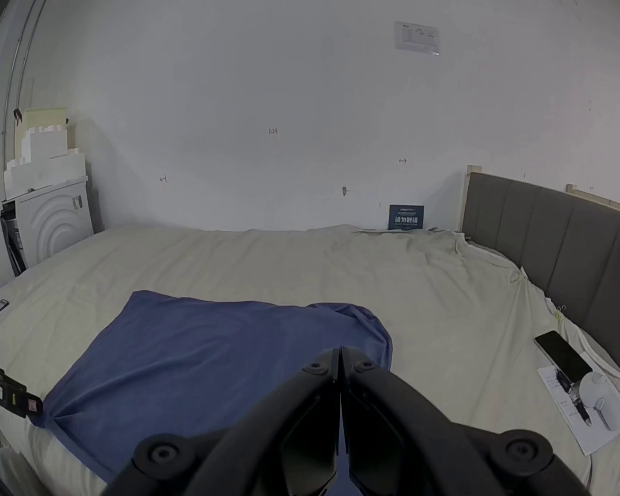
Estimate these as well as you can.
**Question:** depth of the surface at (256, 118)
Give it in m.
**Answer:** 1.072

**Question:** Quick sanity check: the surface at (283, 229) more than 2 m out from the camera?
**Answer:** No.

**Question:** Identify the one closer to the camera: the surface at (301, 199) or the surface at (227, 423).
**Answer:** surface at (227, 423)

**Question:** Looking at this photo, what's the depth of the surface at (457, 151) (m)?
**Answer:** 1.017

**Question:** hey which is further back, the surface at (442, 274) or the surface at (223, 228)
**Answer:** surface at (223, 228)

